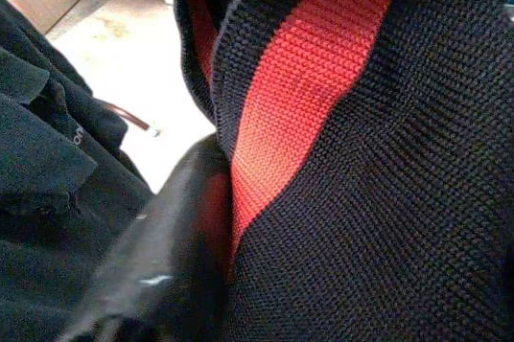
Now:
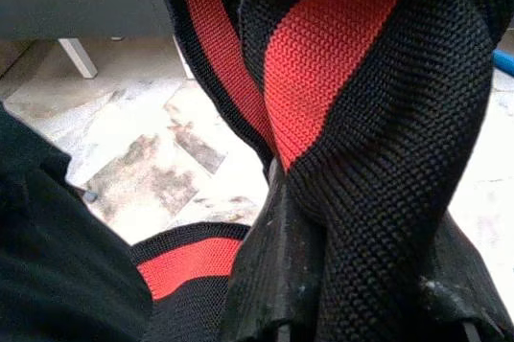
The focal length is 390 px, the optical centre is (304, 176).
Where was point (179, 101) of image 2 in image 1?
hidden
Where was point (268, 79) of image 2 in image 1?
moved
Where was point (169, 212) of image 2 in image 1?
hidden
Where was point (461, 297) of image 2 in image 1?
on the gripper
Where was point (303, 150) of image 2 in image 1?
moved
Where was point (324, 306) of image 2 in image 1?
on the gripper
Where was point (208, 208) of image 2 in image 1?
hidden
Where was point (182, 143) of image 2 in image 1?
hidden
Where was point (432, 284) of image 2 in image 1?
on the gripper
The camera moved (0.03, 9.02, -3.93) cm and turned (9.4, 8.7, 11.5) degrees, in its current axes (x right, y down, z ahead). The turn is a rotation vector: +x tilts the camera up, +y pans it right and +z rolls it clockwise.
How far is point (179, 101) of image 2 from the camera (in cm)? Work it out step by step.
In image 1: hidden, so can't triangulate
Depth ≈ 126.6 cm
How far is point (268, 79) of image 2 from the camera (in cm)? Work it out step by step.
In image 1: it moved, so can't triangulate
Depth ≈ 6.2 cm
